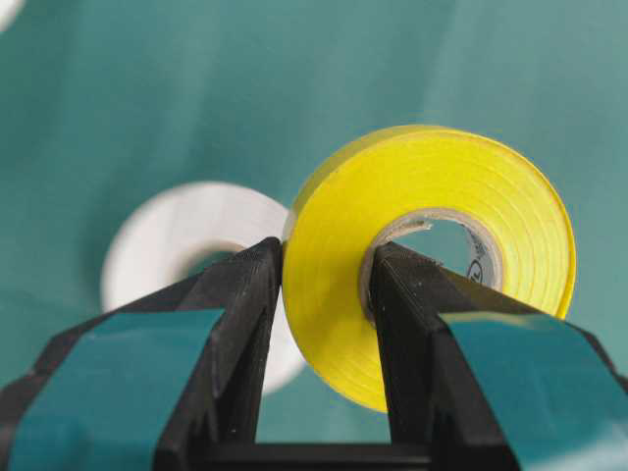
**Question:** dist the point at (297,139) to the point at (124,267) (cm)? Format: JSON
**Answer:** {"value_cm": 8.1}

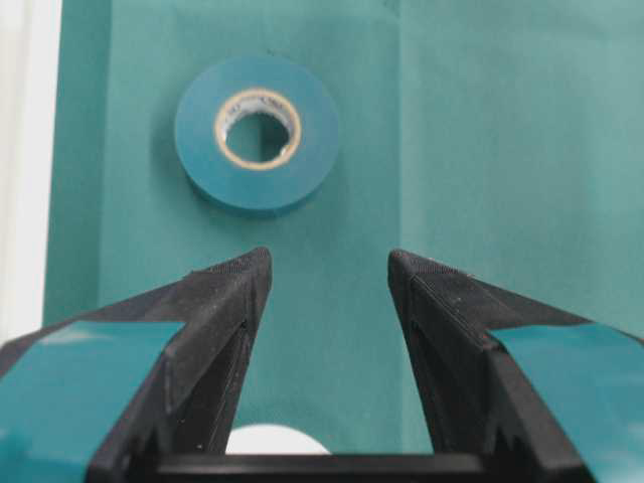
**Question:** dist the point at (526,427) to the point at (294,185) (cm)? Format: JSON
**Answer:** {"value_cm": 21.2}

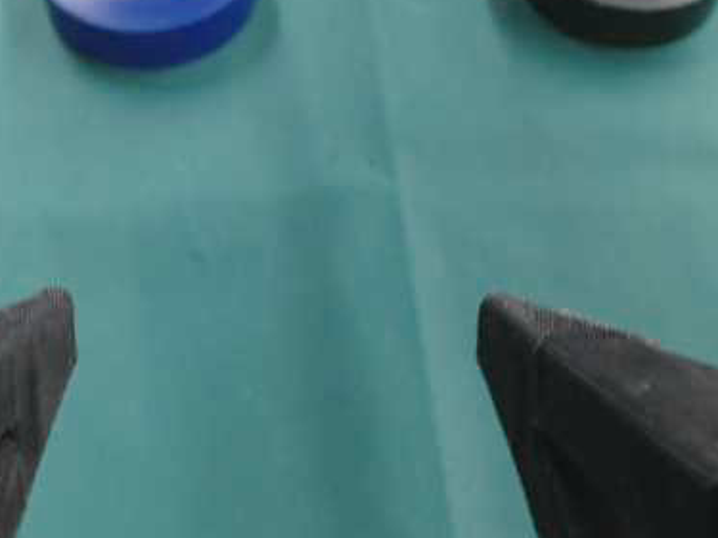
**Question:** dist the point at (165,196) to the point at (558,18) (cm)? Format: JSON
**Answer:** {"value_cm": 14.9}

